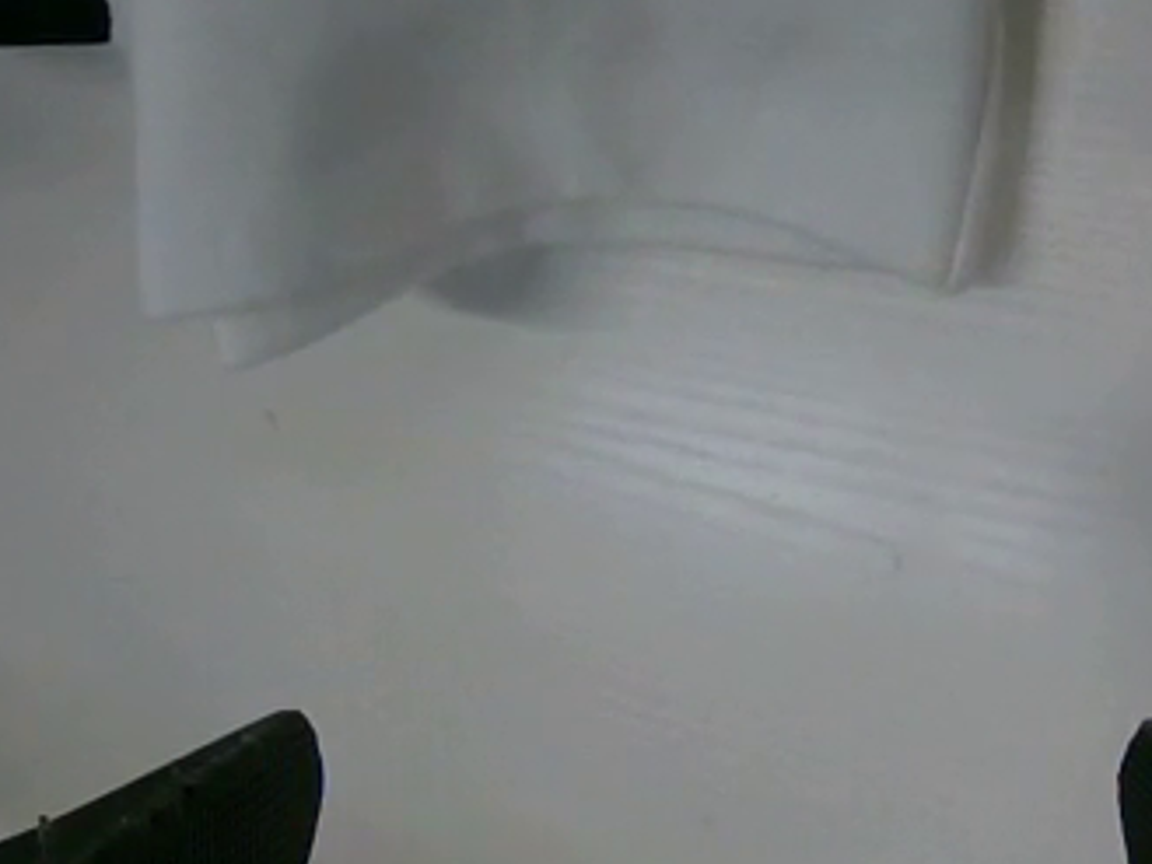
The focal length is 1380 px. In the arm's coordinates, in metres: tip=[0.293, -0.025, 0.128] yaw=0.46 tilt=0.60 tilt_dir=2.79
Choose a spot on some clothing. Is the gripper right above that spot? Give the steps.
Clothing: at (470, 1)
Where the gripper would land: (1020, 416)
Error right in the image ~ -0.089 m
Error up in the image ~ 0.068 m
Image right, in the arm's axes = (cos(yaw), sin(yaw)) = (cos(0.46), sin(0.46)) = (0.896, 0.444)
Image up, in the arm's axes = (-sin(yaw), cos(yaw)) = (-0.444, 0.896)
Move = error right * image right + error up * image up = -0.089 * (0.896, 0.444) + 0.068 * (-0.444, 0.896) = (-0.110, 0.021) m
Goal = tip + move = (0.293, -0.025) + (-0.110, 0.021) = (0.183, -0.004) m
Distance to move = sqrt((-0.110)**2 + 0.021**2) = 0.112 m
Lined up (within 0.02 m)? 0.112 >= 0.02, so no
